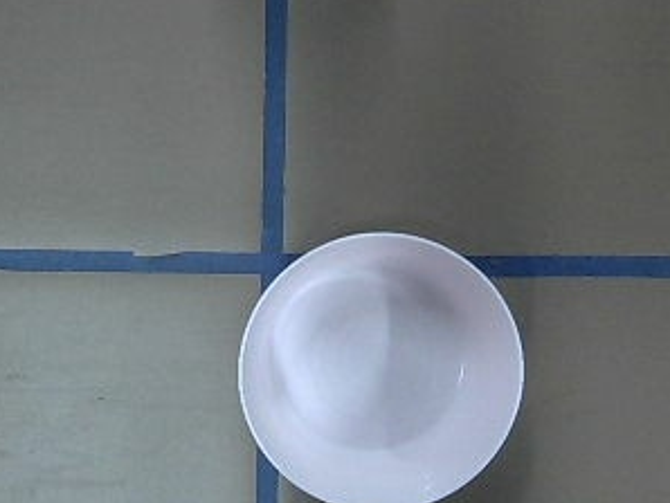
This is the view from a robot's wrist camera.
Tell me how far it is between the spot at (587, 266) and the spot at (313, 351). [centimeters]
13.0 cm

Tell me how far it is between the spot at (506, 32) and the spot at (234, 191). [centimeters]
13.9 cm

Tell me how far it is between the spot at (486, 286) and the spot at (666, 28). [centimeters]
14.1 cm

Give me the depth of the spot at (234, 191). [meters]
0.476 m

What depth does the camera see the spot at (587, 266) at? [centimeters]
48.7 cm

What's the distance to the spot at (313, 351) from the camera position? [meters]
0.478 m

